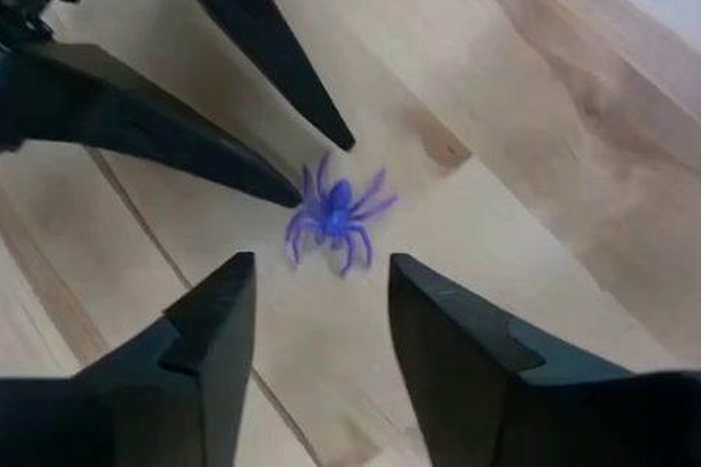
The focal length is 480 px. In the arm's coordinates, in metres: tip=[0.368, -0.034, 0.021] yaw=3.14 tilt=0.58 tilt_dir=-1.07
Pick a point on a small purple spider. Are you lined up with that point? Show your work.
Small purple spider: at (333, 217)
Spot straight below the gripper: (348, 276)
Error right in the picture ≈ -0.003 m
Error up in the picture ≈ 0.017 m
Picture right, in the arm's axes = (cos(yaw), sin(yaw)) = (cos(3.14), sin(3.14)) = (-1.000, 0.002)
Picture up, in the arm's axes = (-sin(yaw), cos(yaw)) = (-0.002, -1.000)
Move = error right · picture right + error up · picture up = -0.003 · (-1.000, 0.002) + 0.017 · (-0.002, -1.000) = (0.003, -0.017) m
New position = tip + move = (0.368, -0.034) + (0.003, -0.017) = (0.371, -0.051) m
Distance to move = √(0.003² + (-0.017)²) = 0.017 m
Lined up (within 0.02 m)? 0.017 < 0.02, so yes
